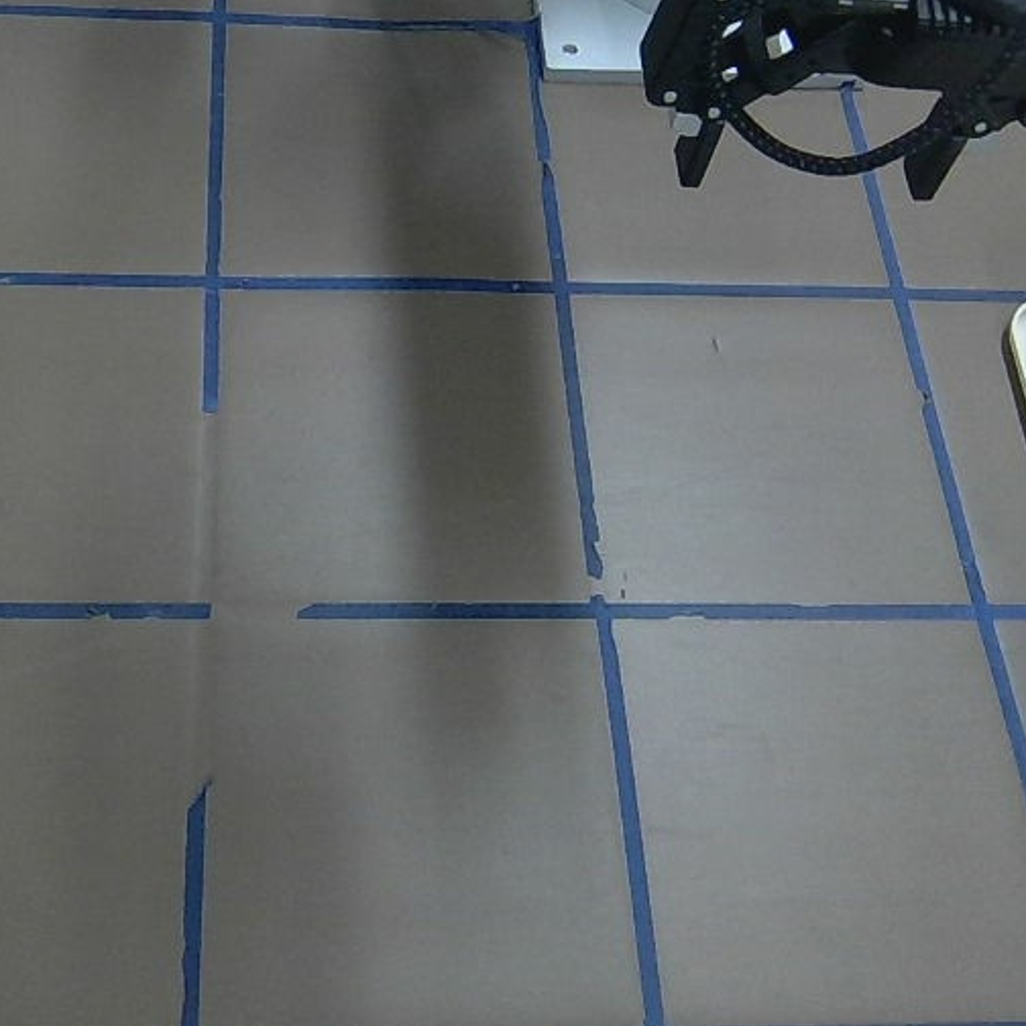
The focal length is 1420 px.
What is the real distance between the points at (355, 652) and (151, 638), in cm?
12.1
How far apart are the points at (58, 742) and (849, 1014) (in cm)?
45.5
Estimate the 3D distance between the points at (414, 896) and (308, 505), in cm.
24.4
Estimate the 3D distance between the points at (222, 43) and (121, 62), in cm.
8.0
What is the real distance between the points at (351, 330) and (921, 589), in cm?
39.5
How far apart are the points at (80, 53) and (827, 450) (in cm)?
60.5
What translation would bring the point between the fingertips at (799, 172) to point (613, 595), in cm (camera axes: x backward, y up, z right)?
-31.0, -21.0, -0.9
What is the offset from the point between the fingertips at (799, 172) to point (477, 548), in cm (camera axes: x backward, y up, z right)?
-32.0, -18.2, -9.2
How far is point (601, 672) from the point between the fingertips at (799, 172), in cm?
38.1
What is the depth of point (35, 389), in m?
0.924
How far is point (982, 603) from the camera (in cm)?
87.6
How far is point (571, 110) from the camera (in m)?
1.056
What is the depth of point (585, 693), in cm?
83.5
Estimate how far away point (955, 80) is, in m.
0.392
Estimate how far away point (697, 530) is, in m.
0.898
